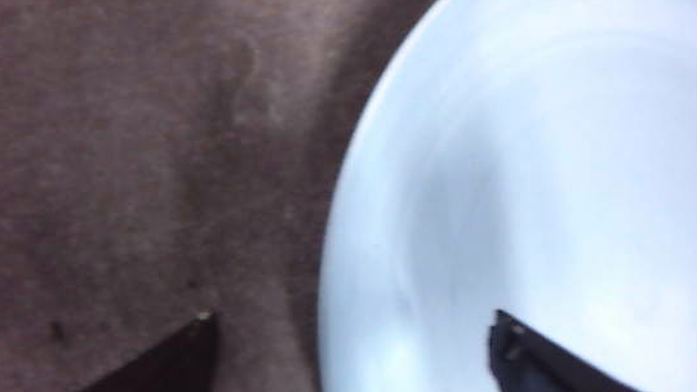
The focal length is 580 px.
Gripper needs to face the plate near 549,168. What's the shift across and up/down?
right: 5.3 cm, up: 2.6 cm
Is the plate near 549,168 still farther away than 2.8 cm along the line the tool tip is pointing? True or false?
true
